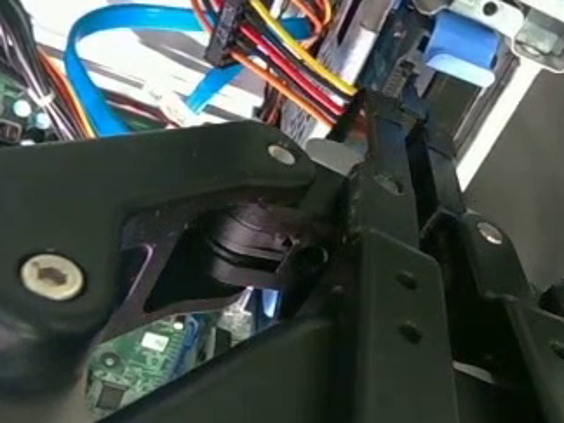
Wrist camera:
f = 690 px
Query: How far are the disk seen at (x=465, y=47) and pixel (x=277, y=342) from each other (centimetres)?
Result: 10.1 cm
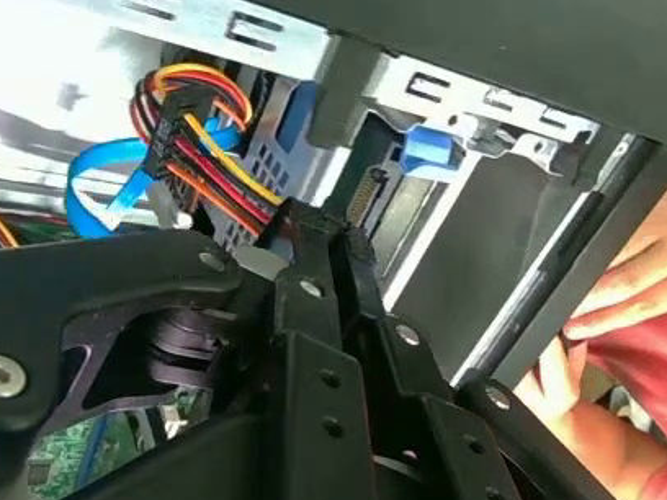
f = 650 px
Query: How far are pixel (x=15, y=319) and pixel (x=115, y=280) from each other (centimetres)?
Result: 1.9 cm
